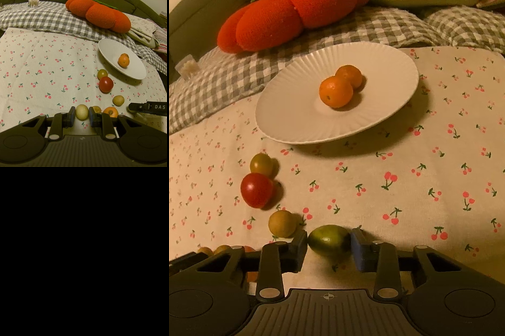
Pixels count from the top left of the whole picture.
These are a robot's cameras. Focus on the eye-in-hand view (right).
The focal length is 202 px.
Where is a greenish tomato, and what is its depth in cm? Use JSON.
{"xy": [261, 164], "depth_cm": 22.1}
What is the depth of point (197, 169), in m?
0.30
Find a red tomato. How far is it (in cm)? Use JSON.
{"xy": [257, 190], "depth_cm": 19.8}
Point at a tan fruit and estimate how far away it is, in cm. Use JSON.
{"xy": [282, 224], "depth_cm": 17.7}
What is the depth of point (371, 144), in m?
0.21
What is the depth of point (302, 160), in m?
0.23
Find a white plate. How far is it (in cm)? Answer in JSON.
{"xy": [372, 53], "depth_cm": 24.1}
